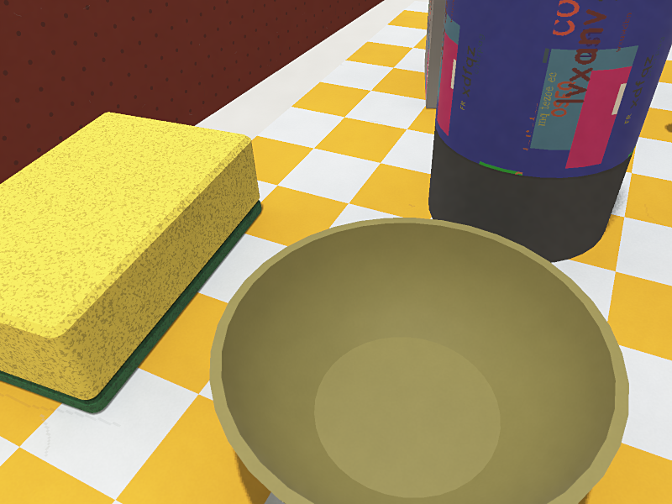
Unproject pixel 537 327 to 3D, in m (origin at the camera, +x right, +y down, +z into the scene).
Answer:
(0.061, 0.023, 0.168)

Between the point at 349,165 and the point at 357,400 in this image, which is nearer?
the point at 357,400

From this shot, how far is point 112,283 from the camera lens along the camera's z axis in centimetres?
16.5

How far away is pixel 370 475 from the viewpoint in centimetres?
15.1

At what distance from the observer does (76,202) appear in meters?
0.194

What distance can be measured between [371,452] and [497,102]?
0.117 metres

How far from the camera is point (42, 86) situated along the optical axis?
551 millimetres

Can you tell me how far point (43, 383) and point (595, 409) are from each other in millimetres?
158

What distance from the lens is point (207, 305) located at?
208 mm

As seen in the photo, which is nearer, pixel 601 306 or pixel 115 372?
pixel 115 372

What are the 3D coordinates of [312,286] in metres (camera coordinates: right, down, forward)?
(-0.008, 0.011, 0.182)

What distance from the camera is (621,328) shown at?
0.631ft

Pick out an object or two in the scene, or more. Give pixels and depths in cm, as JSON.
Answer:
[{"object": "sponge", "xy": [113, 249], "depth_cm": 17.4}]

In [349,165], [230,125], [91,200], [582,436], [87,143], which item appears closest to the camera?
[582,436]

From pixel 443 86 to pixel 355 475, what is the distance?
13.8 cm

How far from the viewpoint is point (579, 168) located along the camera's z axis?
7.51 inches

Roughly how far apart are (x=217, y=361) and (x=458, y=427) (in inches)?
2.83

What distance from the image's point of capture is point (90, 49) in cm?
58.6
